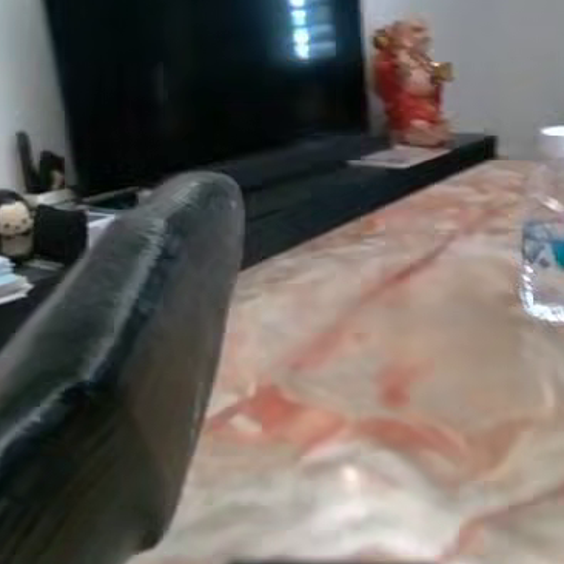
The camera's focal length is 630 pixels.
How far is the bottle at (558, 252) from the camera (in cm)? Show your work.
Physical size: about 13.8 cm
Opposite edges: (556, 322), (563, 127)
Size in pixels = sqrt((563 - 556)^2 + (322 - 127)^2) = 195 px
Depth = focal length * physical size / size in pixels = 630 * 13.8 / 195 = 44.6 cm
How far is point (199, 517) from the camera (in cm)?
28.2
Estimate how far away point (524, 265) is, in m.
0.450
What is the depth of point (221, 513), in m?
0.283
